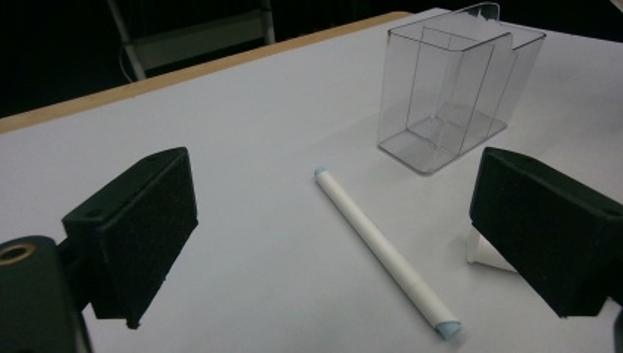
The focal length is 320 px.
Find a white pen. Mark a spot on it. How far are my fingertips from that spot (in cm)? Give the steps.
Where the fingertips would meet: at (339, 182), depth ≈ 11.2 cm
White pen: at (443, 319), depth ≈ 16.2 cm
Forward = object depth − fingertip depth = 16.2 − 11.2 = 5.0 cm
Right of the fingertips ≈ 5.7 cm
Down from the fingertips ≈ 7.1 cm
Distance = √(forward² + right² + down²) = √(5.0² + 5.7² + 7.1²) = 10.4 cm
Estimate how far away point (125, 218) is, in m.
0.060
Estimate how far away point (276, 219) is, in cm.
23.4
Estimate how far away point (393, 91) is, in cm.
25.0
